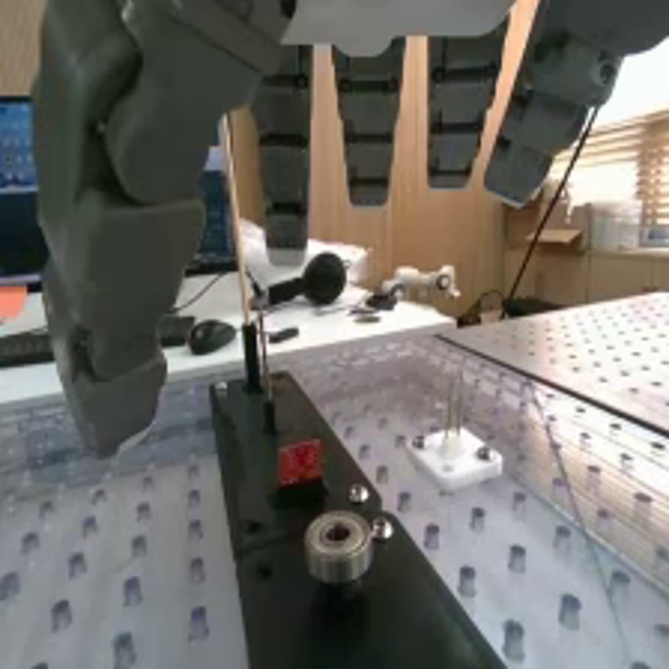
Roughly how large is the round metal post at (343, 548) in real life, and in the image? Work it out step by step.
Actual size ~ 2.2 cm
Edges: (306, 548), (371, 548)
Size in pixels = 371 - 306 = 65 px
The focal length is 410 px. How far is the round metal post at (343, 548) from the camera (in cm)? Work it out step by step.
Depth = focal length * actual size / size in pixels = 410 * 2.2 / 65 = 13.9 cm
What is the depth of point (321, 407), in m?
0.31
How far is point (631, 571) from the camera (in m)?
0.15
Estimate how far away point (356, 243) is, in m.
2.84
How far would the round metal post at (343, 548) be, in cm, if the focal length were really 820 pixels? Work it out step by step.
Depth = focal length * actual size / size in pixels = 820 * 2.2 / 65 = 27.8 cm
